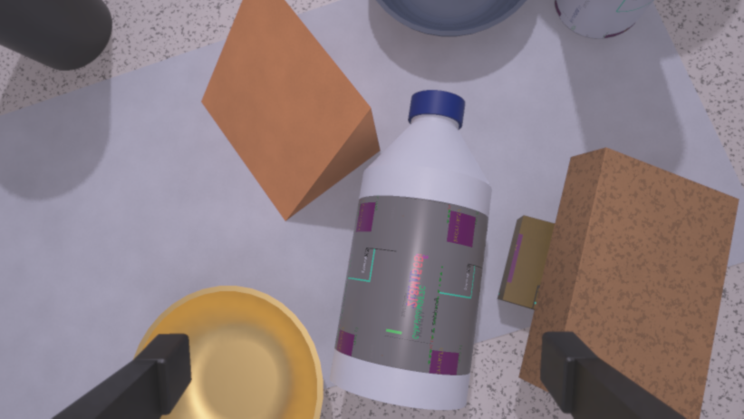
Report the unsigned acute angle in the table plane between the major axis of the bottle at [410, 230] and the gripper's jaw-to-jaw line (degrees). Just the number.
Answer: 80
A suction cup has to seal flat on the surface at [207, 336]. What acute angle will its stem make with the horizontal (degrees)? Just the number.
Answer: 59
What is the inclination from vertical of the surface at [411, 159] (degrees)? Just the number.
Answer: 52
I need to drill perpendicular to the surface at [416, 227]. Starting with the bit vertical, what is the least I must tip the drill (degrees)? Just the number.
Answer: 1
